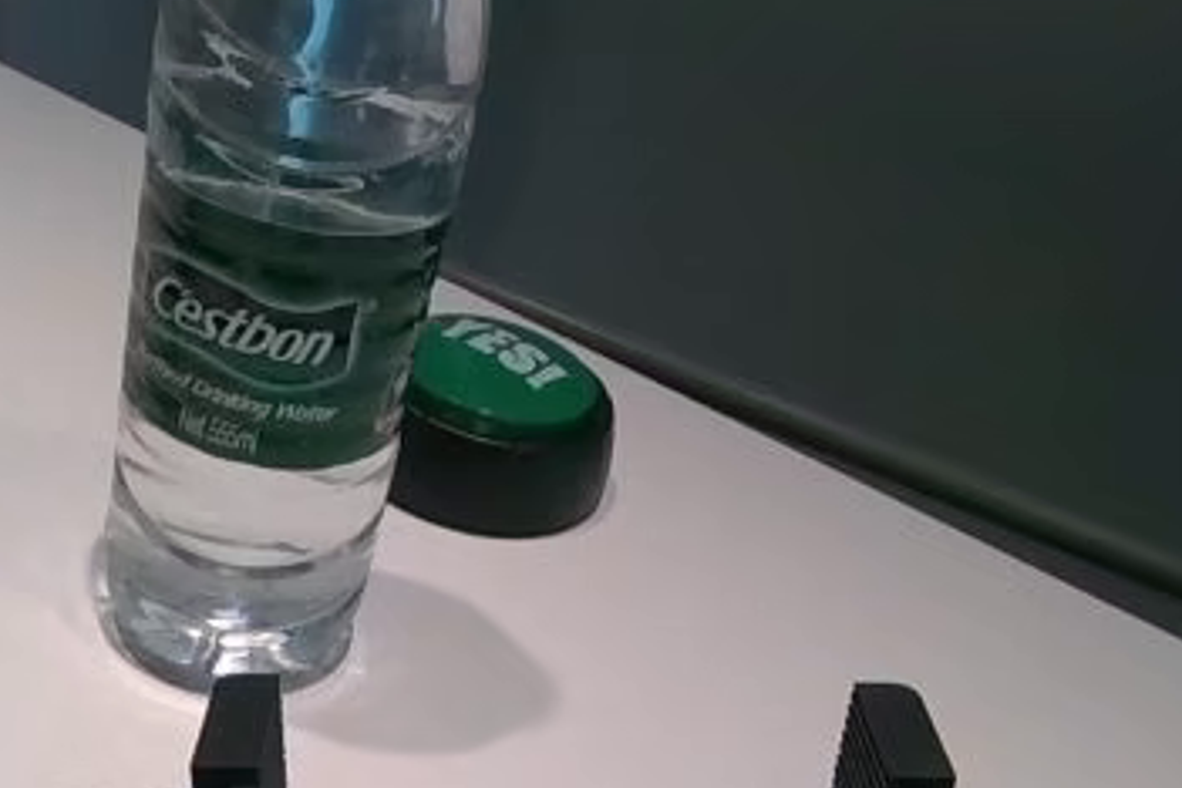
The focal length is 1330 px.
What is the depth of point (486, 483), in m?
0.367
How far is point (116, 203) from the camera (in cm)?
49.3
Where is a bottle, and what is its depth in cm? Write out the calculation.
Position in the image: (298, 237)
Edge pixels: (142, 189), (446, 225)
Size in the image = sqrt((446 - 142)^2 + (225 - 189)^2) = 306 px
Real size: about 5.5 cm
Distance from the camera = focal length * real size / size in the image = 1330 * 5.5 / 306 = 23.9 cm
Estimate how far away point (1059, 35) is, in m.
0.639
